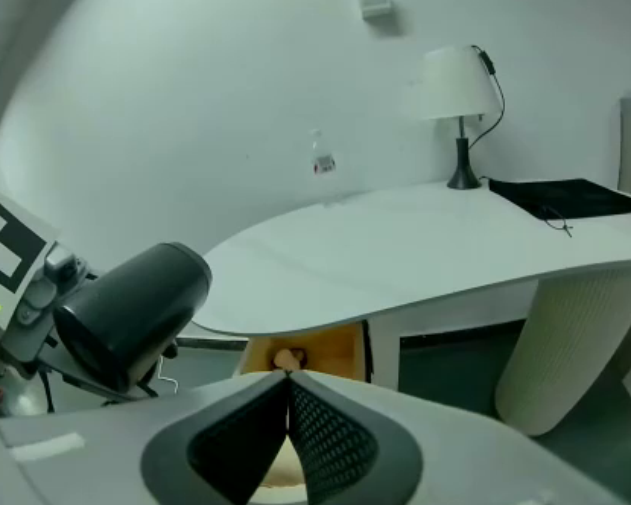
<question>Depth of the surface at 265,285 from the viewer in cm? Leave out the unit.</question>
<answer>37.4</answer>
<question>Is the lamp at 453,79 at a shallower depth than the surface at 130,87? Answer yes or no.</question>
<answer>yes</answer>
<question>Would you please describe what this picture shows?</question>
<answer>A dark gripper points toward an open drawer beneath a curved white table, which has a lamp and a flat black item on top, with a plain pale wall behind it.</answer>
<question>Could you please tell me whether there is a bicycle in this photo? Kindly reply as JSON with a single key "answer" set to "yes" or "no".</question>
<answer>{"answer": "no"}</answer>
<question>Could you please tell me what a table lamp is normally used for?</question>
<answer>It is normally used to give light to a small area, such as a desk or bedside.</answer>
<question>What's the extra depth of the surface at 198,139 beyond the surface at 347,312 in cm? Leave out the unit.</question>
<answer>46.2</answer>
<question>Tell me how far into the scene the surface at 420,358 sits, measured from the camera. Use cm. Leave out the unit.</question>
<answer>98.2</answer>
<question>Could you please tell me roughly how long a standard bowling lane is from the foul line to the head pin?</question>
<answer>It is 60 feet, or about 18.3 metres, long.</answer>
